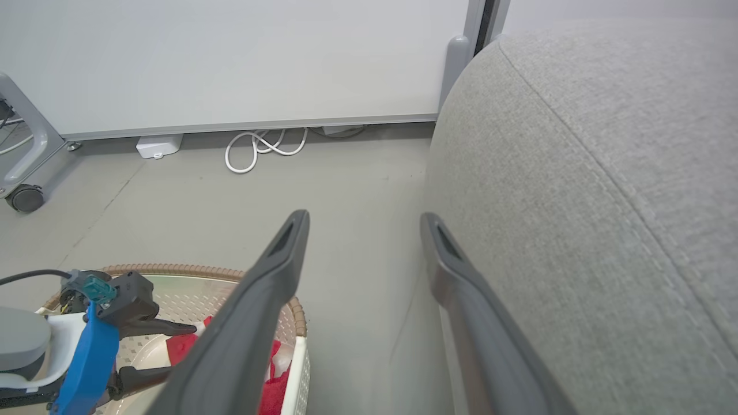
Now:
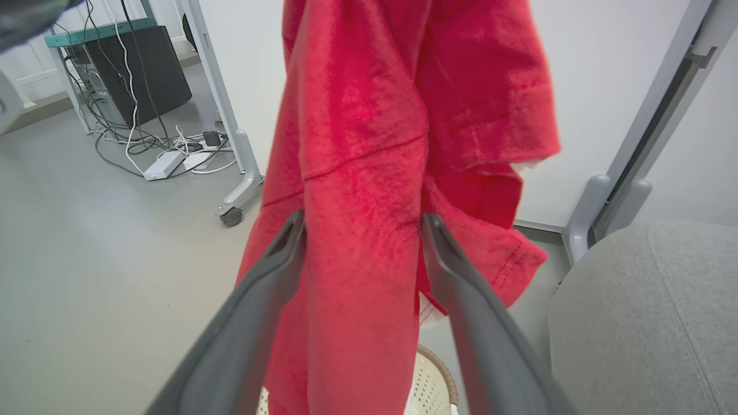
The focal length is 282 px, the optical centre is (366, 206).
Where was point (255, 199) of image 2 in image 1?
[67, 169]
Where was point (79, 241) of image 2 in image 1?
out of view
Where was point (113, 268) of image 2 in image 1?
out of view
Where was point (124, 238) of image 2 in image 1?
out of view
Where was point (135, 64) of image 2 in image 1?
out of view
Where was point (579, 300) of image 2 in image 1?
[440, 157]
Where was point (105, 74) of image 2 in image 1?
out of view
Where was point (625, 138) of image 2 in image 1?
out of view
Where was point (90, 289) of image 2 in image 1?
out of view
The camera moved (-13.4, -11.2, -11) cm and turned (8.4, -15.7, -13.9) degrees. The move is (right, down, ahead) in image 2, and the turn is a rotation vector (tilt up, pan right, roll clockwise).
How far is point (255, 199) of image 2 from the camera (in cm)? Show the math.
Match in image 1: (67, 169)
Lens distortion: too large to triangulate
Depth by eye ≈ 97.3 cm
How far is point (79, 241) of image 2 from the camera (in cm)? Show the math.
Match in image 1: out of view, so can't triangulate
Depth by eye ≈ 85.8 cm
